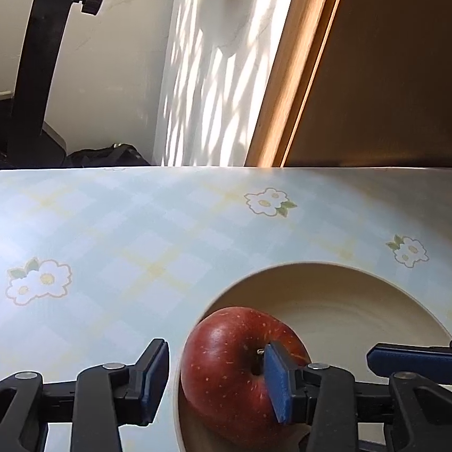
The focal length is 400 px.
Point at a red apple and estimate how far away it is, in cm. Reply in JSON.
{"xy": [222, 378], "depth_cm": 15.7}
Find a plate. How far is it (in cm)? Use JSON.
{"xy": [340, 311], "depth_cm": 25.9}
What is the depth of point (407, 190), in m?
0.406
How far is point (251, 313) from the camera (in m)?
0.175
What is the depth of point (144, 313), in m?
0.243
